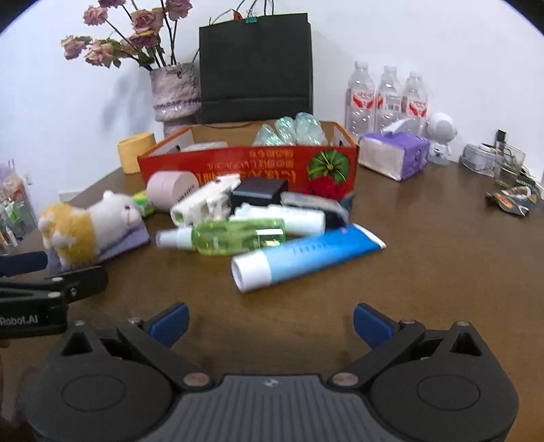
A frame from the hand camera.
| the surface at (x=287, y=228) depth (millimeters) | 254 |
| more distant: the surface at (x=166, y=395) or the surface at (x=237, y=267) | surface at (x=237, y=267) |
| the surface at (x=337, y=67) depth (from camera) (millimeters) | 489 |
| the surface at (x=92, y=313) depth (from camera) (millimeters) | 179 |
